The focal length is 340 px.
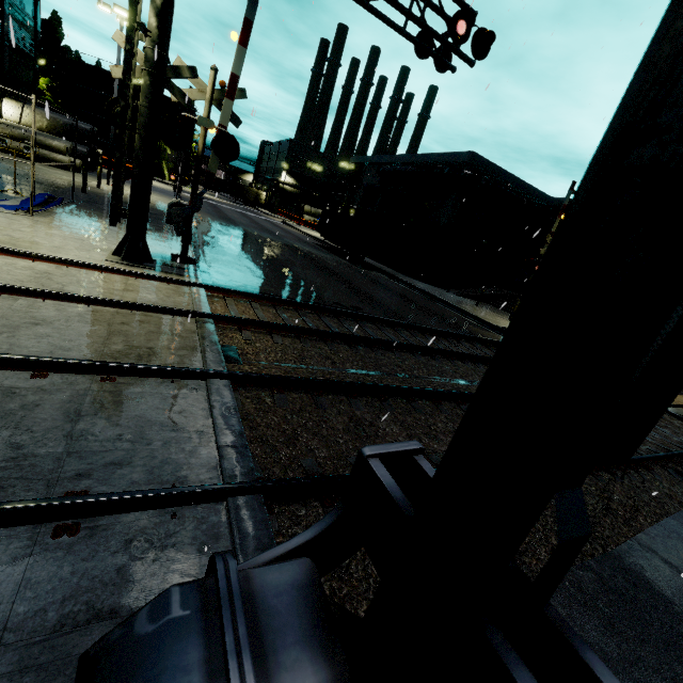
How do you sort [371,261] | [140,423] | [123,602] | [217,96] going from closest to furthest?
[123,602] < [140,423] < [217,96] < [371,261]

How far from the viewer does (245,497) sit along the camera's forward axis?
122 inches

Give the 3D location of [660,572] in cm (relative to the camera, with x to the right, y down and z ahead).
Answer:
(408, 296, 437)

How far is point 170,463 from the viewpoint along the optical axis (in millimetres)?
3215

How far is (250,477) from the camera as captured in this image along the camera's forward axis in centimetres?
333

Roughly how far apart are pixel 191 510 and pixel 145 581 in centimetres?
61

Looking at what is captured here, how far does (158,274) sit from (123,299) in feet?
7.45

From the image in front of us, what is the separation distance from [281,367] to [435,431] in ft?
9.65

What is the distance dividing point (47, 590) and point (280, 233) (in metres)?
34.8

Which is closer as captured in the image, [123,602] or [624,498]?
[123,602]

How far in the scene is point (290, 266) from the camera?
17562 millimetres

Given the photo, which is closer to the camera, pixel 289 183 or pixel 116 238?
pixel 116 238

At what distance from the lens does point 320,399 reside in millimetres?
5371

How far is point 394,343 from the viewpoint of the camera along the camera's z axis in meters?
9.12

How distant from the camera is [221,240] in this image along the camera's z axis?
59.9 ft

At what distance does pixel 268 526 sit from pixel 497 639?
266cm

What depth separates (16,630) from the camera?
1857 millimetres

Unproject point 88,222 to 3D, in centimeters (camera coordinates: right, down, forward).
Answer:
(-840, -394, 1132)

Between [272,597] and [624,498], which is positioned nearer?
[272,597]

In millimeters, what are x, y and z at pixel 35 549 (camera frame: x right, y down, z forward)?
(-2002, 1359, 2236)

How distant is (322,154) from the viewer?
73812 millimetres

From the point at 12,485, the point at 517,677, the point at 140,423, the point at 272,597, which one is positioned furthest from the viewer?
the point at 140,423

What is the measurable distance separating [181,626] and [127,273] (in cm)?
849
